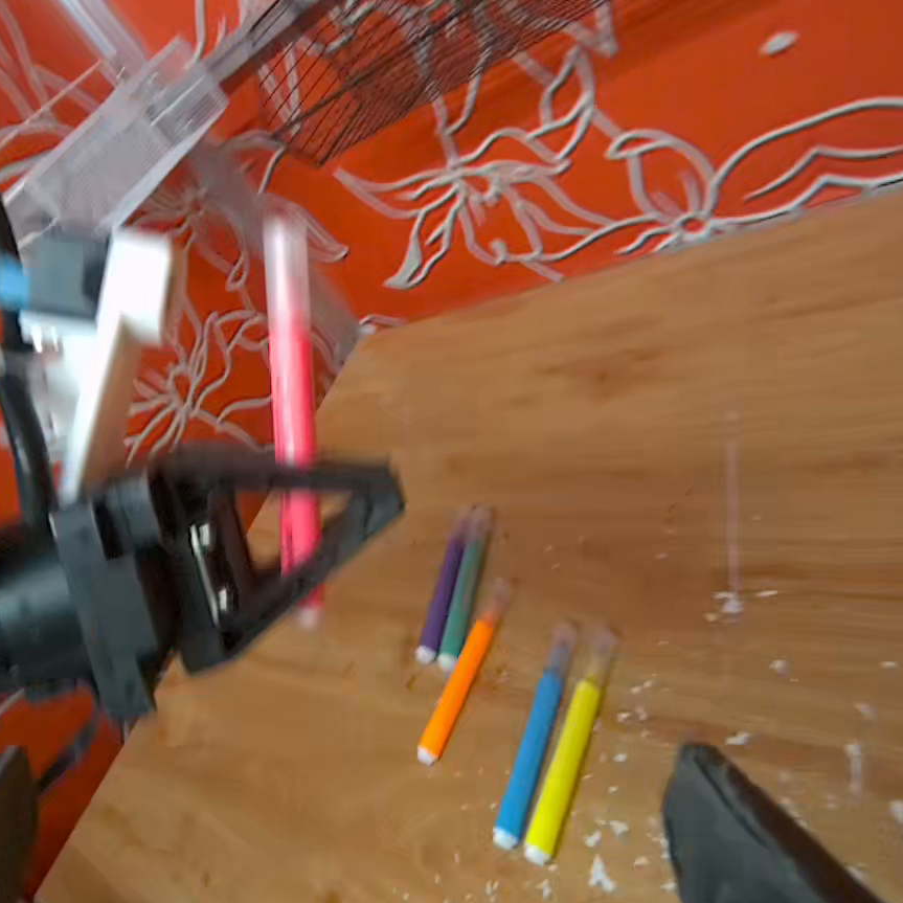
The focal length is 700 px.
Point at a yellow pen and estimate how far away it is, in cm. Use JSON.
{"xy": [567, 761], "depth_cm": 41.3}
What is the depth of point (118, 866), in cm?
60.9
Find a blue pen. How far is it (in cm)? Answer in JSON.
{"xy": [512, 822], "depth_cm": 41.4}
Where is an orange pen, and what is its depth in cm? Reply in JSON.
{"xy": [497, 595], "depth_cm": 54.1}
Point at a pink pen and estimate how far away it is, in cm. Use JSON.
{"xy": [288, 308], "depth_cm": 24.6}
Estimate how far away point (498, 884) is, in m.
0.403
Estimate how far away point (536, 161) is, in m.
0.744
